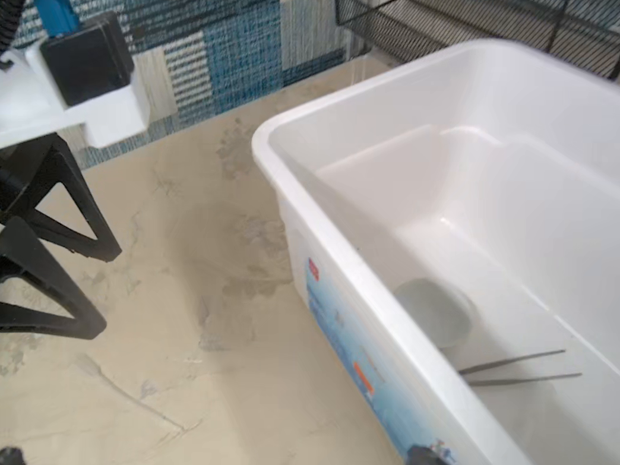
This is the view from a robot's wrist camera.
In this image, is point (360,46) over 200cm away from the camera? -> No.
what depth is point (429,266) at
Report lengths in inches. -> Relative to the camera, point (429,266) sits at a depth of 17.5in.
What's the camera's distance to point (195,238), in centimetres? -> The z-distance from the camera to point (195,238) is 47.2cm.
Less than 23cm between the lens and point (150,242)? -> No.
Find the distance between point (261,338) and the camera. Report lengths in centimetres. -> The camera is separated from point (261,338) by 38.9cm.
